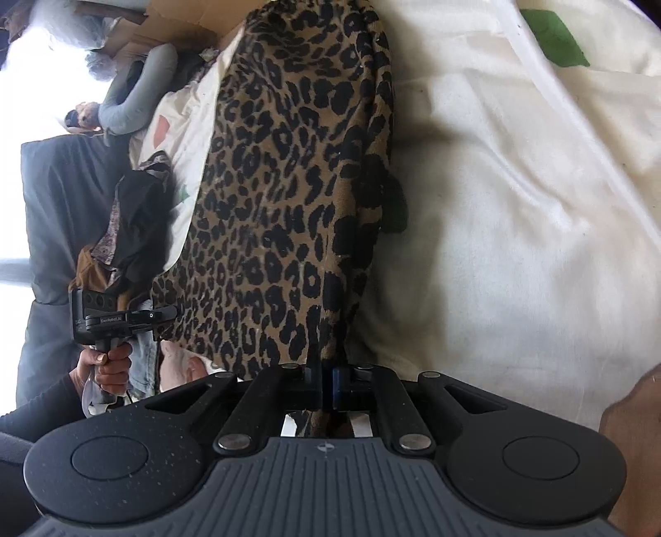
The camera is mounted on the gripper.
Question: What is the depth value of point (443, 385)? Roughly is fine.
Answer: From the viewpoint of this photo, point (443, 385) is 83 mm away.

Question: What is the depth value of point (148, 98)? Roughly is fine.
Answer: From the viewpoint of this photo, point (148, 98) is 545 mm away.

Question: What is the depth value of point (82, 395)? Roughly is fine.
Answer: From the viewpoint of this photo, point (82, 395) is 305 mm away.

Question: What is the depth value of point (464, 144)? Roughly is fine.
Answer: From the viewpoint of this photo, point (464, 144) is 124 mm away.

Question: What is the depth value of point (494, 307)? Roughly is fine.
Answer: From the viewpoint of this photo, point (494, 307) is 110 mm away.

Question: What is the depth value of point (459, 51)? Roughly is fine.
Answer: From the viewpoint of this photo, point (459, 51) is 124 mm away.

Question: If I'm looking through this camera, how far away is point (472, 331)? Roughly is fine.
Answer: From the look of it, point (472, 331) is 117 mm from the camera.

